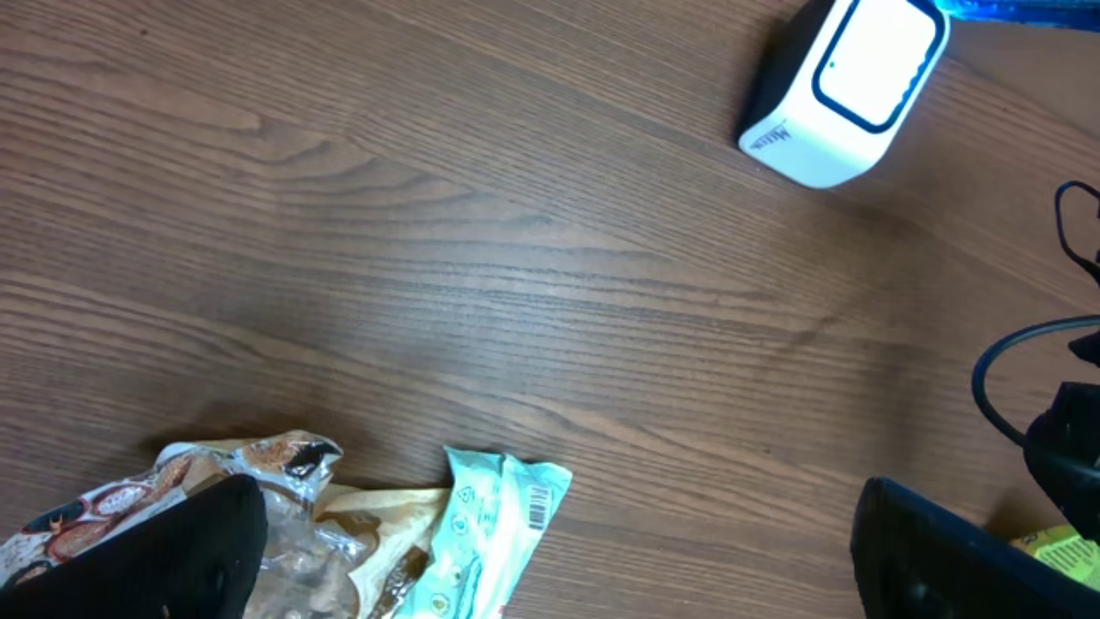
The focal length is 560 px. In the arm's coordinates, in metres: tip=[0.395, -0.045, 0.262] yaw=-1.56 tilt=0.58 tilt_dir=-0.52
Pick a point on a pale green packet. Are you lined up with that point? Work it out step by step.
Pale green packet: at (509, 492)
Going straight down, the gripper lands at: (419, 377)
Offset right in the picture ≈ 0.049 m
Offset up in the picture ≈ -0.065 m
Picture right, in the arm's axes = (cos(yaw), sin(yaw)) = (cos(-1.56), sin(-1.56)) = (0.011, -1.000)
Picture up, in the arm's axes = (-sin(yaw), cos(yaw)) = (1.000, 0.011)
Move = offset right · picture right + offset up · picture up = 0.049 · (0.011, -1.000) + (-0.065) · (1.000, 0.011) = (-0.064, -0.050) m
New position = tip + move = (0.395, -0.045) + (-0.064, -0.050) = (0.331, -0.095) m
Distance to move = √((-0.064)² + (-0.050)²) = 0.081 m
Lined up (within 0.02 m)? 0.081 ≥ 0.02, so no
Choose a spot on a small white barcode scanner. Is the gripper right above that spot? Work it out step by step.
Small white barcode scanner: at (856, 50)
Going straight down, the gripper lands at: (419, 377)
Offset right in the picture ≈ 0.269 m
Offset up in the picture ≈ 0.215 m
Picture right, in the arm's axes = (cos(yaw), sin(yaw)) = (cos(-1.56), sin(-1.56)) = (0.011, -1.000)
Picture up, in the arm's axes = (-sin(yaw), cos(yaw)) = (1.000, 0.011)
Move = offset right · picture right + offset up · picture up = 0.269 · (0.011, -1.000) + 0.215 · (1.000, 0.011) = (0.218, -0.267) m
New position = tip + move = (0.395, -0.045) + (0.218, -0.267) = (0.613, -0.312) m
Distance to move = √(0.218² + (-0.267)²) = 0.345 m
Lined up (within 0.02 m)? 0.345 ≥ 0.02, so no
